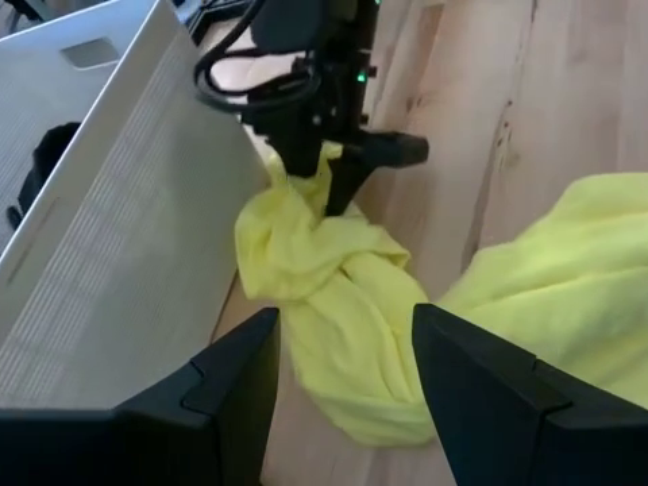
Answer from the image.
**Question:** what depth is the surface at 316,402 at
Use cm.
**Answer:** Roughly 34.8 cm

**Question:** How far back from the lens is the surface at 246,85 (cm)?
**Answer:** Roughly 61.5 cm

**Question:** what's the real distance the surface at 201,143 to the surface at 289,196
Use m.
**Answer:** Roughly 0.089 m

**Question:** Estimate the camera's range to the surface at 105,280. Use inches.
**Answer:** Roughly 11.6 in

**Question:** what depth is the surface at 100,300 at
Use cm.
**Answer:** Roughly 29.3 cm

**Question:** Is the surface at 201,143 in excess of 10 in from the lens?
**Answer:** Yes

